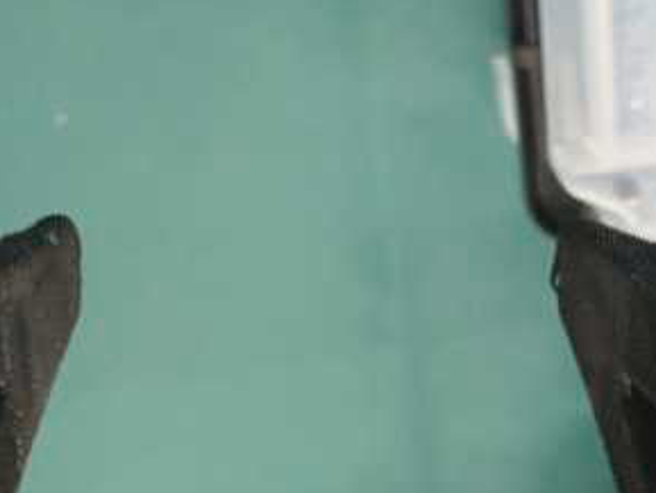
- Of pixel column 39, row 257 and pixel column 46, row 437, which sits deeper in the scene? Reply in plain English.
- The farther one is pixel column 46, row 437.
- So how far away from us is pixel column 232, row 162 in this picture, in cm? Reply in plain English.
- I'd say 43.7cm.
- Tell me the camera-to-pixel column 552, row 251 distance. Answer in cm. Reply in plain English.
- It's roughly 45.9cm from the lens.
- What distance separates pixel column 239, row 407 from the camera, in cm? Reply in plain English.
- Maybe 47.1cm.
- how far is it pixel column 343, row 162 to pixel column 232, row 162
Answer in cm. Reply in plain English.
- I get 3.4cm.
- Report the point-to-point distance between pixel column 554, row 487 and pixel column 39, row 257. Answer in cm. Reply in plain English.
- I'd say 36.5cm.
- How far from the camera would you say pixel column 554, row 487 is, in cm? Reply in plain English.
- Close to 49.4cm.
